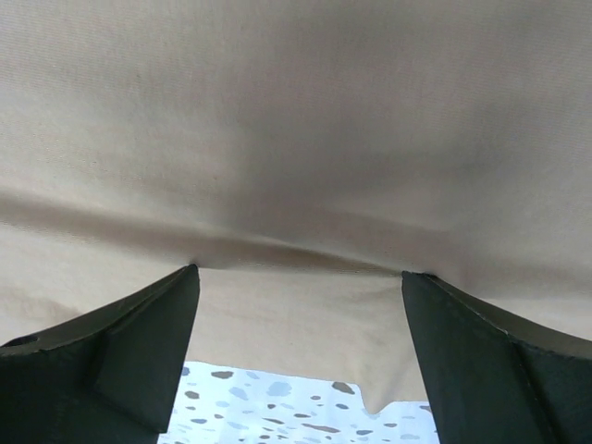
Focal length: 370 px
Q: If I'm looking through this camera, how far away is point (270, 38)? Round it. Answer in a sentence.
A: I'd estimate 10 centimetres.
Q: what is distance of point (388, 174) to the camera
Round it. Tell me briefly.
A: About 12 centimetres.
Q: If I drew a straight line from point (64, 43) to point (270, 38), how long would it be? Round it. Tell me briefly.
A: Straight line: 6 centimetres.
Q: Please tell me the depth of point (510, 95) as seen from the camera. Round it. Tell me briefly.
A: 10 centimetres.
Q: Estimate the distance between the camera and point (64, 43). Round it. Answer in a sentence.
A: It's 10 centimetres away.
